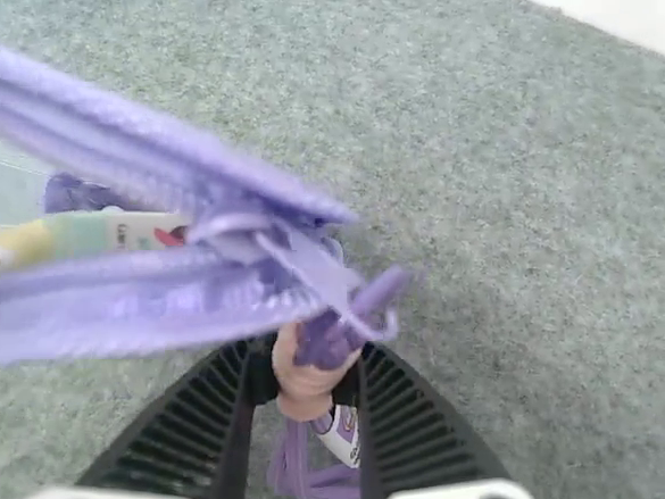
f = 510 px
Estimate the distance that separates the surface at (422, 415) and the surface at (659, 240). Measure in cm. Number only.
22.6

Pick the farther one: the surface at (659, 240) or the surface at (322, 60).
surface at (322, 60)

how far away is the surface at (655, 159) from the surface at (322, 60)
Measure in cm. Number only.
20.4

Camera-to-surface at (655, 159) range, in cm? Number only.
28.6

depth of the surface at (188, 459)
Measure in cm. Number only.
8.4

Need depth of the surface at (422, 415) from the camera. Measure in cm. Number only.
9.5

